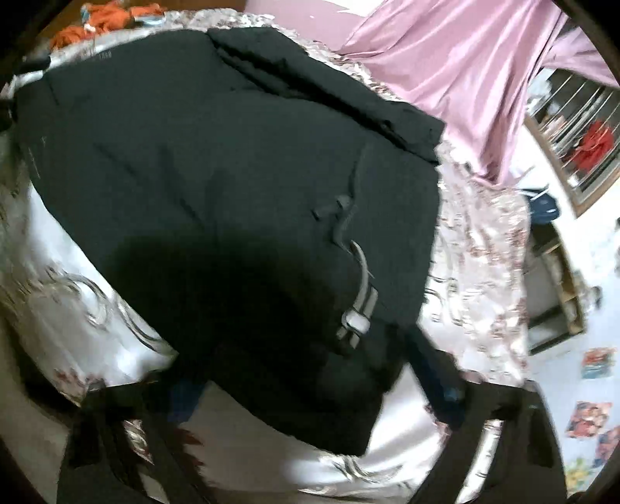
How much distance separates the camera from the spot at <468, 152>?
approximately 91.9 centimetres
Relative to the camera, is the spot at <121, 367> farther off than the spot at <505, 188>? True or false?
false
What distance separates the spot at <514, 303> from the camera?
approximately 52.5 centimetres
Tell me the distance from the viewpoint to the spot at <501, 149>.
approximately 79.2 centimetres
